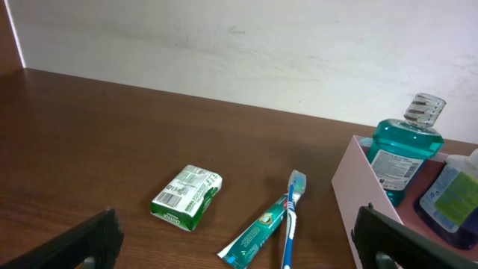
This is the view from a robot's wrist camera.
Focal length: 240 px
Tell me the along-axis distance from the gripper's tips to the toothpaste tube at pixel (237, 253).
105 mm
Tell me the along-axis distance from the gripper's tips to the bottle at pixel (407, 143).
201 mm
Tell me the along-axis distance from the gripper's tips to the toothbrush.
199 mm
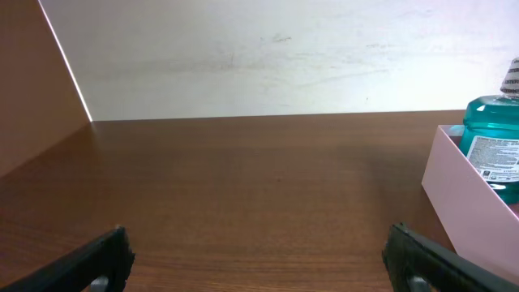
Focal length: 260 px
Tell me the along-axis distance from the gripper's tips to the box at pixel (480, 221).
110 mm
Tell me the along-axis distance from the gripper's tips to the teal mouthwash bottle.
186 mm
